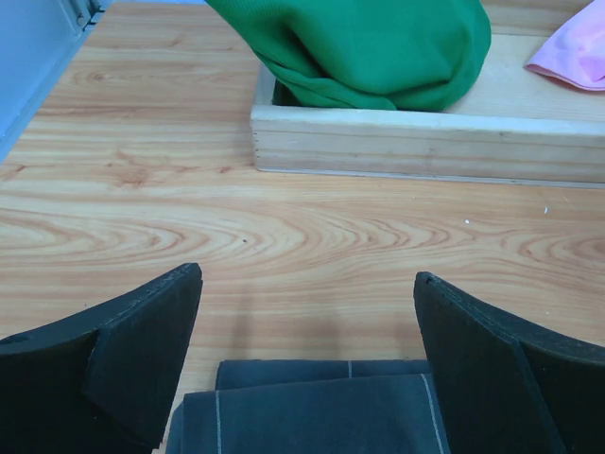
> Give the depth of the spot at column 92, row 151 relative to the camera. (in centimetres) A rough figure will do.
It's about 30 centimetres away.
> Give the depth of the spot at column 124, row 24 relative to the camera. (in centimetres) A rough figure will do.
It's about 41 centimetres away.
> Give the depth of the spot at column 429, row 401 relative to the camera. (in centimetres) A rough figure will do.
It's about 17 centimetres away.
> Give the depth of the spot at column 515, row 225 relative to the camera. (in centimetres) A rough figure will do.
It's about 27 centimetres away.
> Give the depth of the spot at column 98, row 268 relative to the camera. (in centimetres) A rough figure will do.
It's about 24 centimetres away.
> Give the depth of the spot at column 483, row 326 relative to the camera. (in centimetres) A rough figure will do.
It's about 9 centimetres away.
